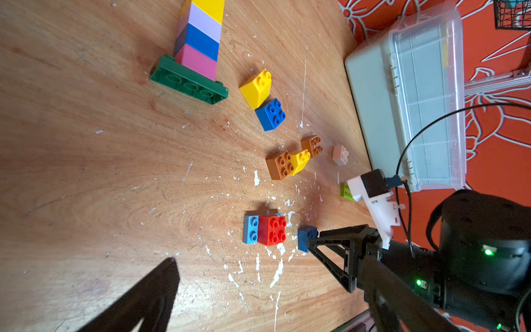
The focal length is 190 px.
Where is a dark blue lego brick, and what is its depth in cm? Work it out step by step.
Pixel: (271, 115)
Endpoints: (260, 121), (281, 110)
Span in pixels = √((281 - 260)² + (121 - 110)²) = 24 px
Actual span ≈ 3.5 cm
Distance from the camera = focal length · actual span / span in pixels = 190 · 3.5 / 24 = 27.7 cm
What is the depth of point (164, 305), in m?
0.087
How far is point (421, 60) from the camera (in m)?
0.381
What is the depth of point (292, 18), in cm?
33.3
